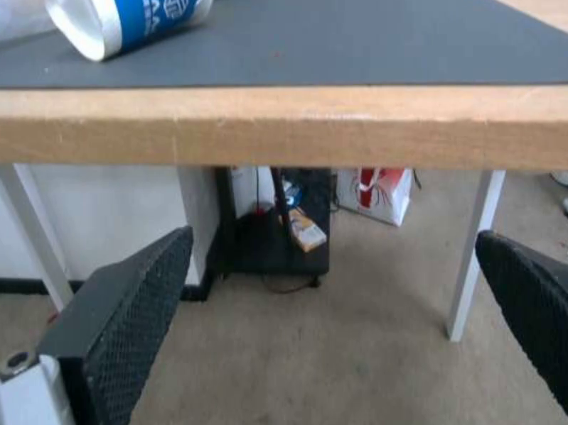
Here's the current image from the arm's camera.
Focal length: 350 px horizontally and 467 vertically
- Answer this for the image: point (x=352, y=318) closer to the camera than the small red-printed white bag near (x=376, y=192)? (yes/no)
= Yes
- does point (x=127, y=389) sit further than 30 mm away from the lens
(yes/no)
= Yes
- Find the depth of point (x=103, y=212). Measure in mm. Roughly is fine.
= 1042
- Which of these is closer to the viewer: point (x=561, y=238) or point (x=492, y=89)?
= point (x=492, y=89)
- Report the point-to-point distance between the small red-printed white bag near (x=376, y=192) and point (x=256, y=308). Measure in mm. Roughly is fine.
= 580
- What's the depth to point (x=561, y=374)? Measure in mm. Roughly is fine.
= 80
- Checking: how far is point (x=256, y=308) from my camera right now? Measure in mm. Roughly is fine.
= 1100
